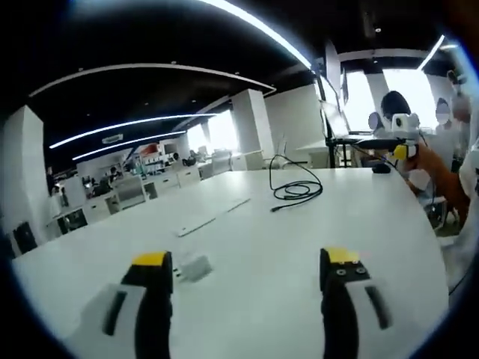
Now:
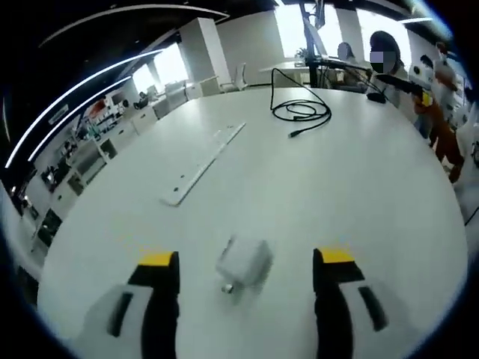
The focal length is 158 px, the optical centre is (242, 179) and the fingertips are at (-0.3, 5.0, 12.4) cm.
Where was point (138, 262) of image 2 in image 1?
[132, 262]
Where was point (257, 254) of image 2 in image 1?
[196, 261]
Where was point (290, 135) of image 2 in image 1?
[271, 210]
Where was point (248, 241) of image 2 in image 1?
[197, 253]
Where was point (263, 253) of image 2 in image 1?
[202, 263]
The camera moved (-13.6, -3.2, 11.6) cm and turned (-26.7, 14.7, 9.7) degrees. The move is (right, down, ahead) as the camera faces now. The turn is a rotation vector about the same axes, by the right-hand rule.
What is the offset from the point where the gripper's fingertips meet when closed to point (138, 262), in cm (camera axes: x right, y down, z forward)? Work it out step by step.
Match in image 1: (132, 262)
Lens distortion: too large to triangulate
Depth by eye: about 17.6 cm
Right of the camera: about -15.9 cm
Down from the camera: about 12.6 cm
From the fingertips = (right, down, depth) - fingertips = (-15.9, 12.6, 17.6) - (-0.3, 5.0, 12.4) = (-15.6, 7.6, 5.2) cm
If I closed now, would that point be between the fingertips? no
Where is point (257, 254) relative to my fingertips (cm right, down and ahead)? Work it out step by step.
Match in image 1: (196, 261)
Lens distortion: significant, but it mostly cancels in the depth
Corrected for the turn = (196, 261) rotated by (26.7, -14.7, -9.7) degrees = (165, 194)
Parallax in x = 165 - 257 = -92 px
Pixels from centre = 165 - 242 = -77 px
Depth = (focal length * move right - pixels from centre * move ahead) / parallax = (158 * (-13.6) - (-77) * 11.6) / (-92) = (-2148.8 - (-893.2)) / (-92) = -1255.6 / (-92) = 13.6 cm
Right of the camera: about 1.4 cm
Down from the camera: about 7.1 cm
From the fingertips = (right, down, depth) - fingertips = (1.4, 7.1, 13.6) - (-0.3, 5.0, 12.4) = (1.7, 2.1, 1.2) cm
If I closed now, would that point be between the fingertips? no
